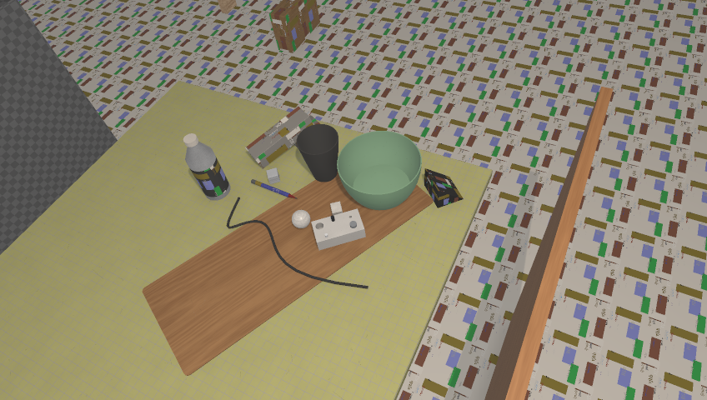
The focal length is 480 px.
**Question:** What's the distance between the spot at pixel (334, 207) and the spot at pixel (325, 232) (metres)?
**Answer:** 0.08 m

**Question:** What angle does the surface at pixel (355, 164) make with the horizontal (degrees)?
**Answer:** 68°

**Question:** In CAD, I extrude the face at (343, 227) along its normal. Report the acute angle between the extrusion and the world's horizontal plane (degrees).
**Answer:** 90°

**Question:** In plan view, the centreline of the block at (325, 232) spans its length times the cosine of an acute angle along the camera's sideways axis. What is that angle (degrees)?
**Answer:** 15°

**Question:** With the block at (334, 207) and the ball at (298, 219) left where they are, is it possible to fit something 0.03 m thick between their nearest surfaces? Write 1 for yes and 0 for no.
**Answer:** 1

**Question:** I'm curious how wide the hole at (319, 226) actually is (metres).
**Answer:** 0.02 m

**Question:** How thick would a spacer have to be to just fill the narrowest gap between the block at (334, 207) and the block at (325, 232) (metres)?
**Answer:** 0.01 m

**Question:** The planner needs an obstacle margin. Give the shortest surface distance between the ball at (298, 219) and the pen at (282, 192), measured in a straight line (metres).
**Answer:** 0.05 m

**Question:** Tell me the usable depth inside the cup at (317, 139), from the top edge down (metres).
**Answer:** 0.12 m

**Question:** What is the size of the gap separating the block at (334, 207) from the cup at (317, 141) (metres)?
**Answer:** 0.08 m

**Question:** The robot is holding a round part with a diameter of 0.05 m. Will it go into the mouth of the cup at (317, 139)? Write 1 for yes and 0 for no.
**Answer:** 1

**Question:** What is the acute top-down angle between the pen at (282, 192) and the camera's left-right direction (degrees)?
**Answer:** 29°

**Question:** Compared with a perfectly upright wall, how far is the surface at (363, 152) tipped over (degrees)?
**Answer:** 16°

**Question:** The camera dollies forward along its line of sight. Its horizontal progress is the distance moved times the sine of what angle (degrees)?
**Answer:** 37°

